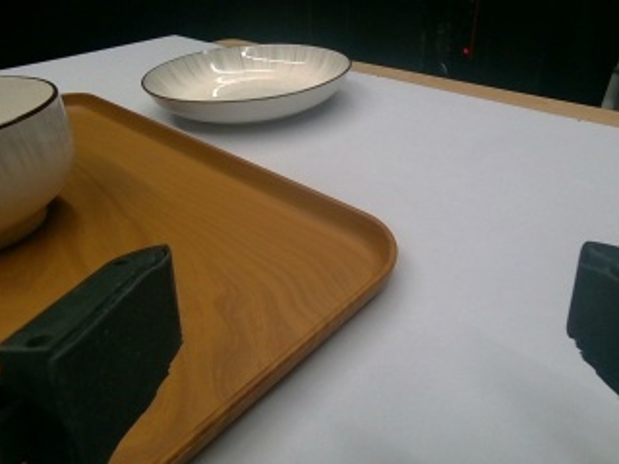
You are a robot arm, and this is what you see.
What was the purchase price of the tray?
The photo cannot show that.
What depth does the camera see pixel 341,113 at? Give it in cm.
~35.0cm
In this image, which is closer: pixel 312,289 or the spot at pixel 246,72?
Pixel 312,289
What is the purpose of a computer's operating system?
An operating system manages a computer's hardware and provides services on which other programs rely.
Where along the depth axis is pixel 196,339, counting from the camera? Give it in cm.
~16.3cm
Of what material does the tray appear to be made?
The tray appears to be made of wood.
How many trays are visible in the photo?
One tray.
